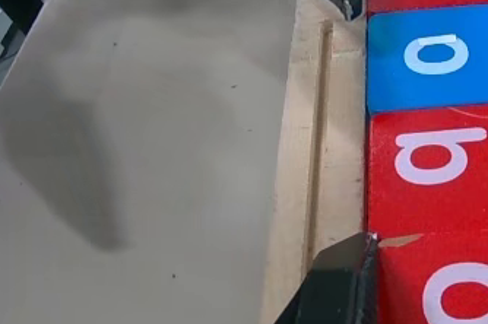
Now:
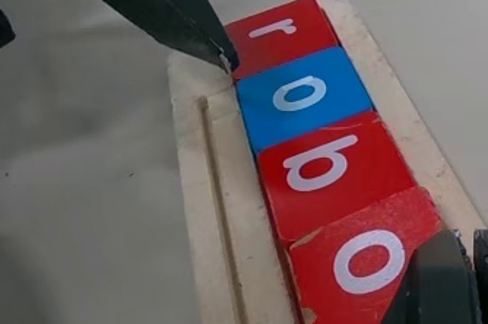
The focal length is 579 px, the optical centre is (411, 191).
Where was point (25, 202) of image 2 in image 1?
[122, 81]
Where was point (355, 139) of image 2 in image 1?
[484, 135]
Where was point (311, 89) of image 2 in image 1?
[451, 53]
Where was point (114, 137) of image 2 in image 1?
[227, 35]
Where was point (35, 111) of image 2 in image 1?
out of view
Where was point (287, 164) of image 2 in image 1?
[400, 140]
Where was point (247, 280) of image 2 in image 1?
hidden
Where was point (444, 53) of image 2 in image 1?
out of view
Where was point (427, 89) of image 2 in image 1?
out of view
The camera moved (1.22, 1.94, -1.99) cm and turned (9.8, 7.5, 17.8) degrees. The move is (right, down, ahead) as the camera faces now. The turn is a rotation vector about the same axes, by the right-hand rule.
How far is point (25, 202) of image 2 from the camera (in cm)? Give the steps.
Match in image 1: (122, 81)
Lens distortion: too large to triangulate
Depth: about 15.4 cm
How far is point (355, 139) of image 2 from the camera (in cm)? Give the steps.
Match in image 1: (484, 135)
Lens distortion: small
Corrected for the turn = (484, 135) rotated by (-9.8, -7.5, -17.8) degrees = (404, 225)
Shift in y = 225 - 139 = 86 px
Pixels from centre = 225 - 191 = 34 px
Depth = (focal length * move down - pixels from centre * move ahead) / shift = (579 * 1.94 - 34 * (-1.99)) / 86 = (1123.26 - (-67.66)) / 86 = 1190.92 / 86 = 13.8 cm
